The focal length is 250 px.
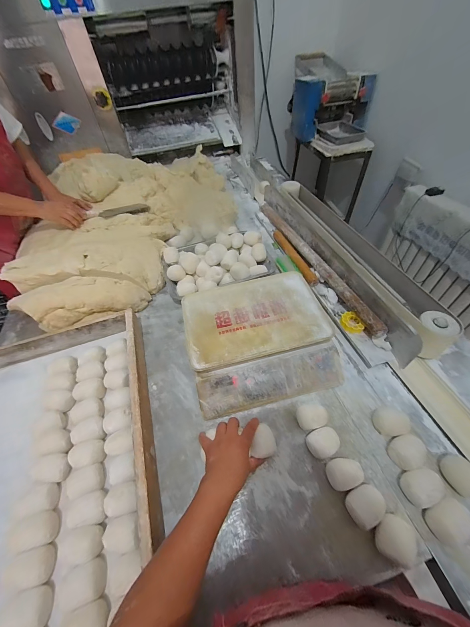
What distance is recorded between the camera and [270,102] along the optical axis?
5.831ft

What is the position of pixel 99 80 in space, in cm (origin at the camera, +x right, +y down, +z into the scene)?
(-62.9, -107.7, 114.4)

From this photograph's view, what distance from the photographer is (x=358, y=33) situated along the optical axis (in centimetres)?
134.1

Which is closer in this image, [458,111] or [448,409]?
[448,409]

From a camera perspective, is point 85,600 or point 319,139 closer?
point 85,600

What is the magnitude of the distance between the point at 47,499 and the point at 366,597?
20.60 inches

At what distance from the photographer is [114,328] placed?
2.248 feet

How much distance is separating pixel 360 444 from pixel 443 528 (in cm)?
15.5

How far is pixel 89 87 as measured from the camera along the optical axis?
1.16 metres

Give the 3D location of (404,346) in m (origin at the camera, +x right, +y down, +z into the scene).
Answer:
(0.387, 0.075, 0.564)

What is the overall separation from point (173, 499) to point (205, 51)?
6.463 feet

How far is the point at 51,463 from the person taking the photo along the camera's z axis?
1.607ft

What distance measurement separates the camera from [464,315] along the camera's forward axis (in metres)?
1.24

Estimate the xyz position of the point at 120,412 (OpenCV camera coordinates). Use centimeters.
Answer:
(-25.2, 21.7, 54.4)

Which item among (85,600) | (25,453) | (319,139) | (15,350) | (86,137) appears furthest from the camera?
(319,139)

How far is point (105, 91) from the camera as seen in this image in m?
1.18

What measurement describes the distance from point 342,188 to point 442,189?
686 mm

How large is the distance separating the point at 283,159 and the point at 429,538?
234.1cm

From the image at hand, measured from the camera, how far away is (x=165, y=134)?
4.923 feet

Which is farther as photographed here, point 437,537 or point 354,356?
point 354,356

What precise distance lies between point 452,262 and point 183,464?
1394 mm

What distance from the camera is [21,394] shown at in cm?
58.4

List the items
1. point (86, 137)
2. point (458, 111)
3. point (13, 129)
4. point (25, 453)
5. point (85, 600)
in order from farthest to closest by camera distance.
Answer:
point (86, 137) > point (458, 111) > point (13, 129) > point (25, 453) > point (85, 600)
